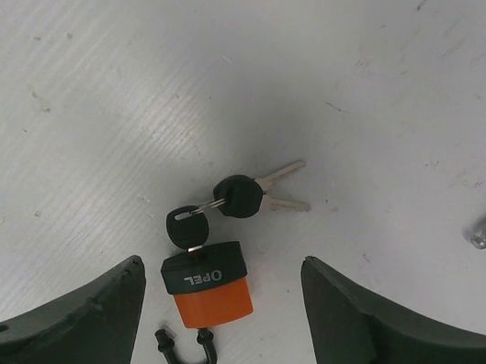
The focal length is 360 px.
[request] Give me the range from the camera to the orange padlock. (in cm) Roughly is fine.
[reply] About 19 cm.
[request] Does the black-headed key seen at column 185, row 226 fit in 0.9 cm of space side to side?
[reply] No.
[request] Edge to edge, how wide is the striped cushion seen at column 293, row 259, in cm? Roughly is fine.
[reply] Not in the image.
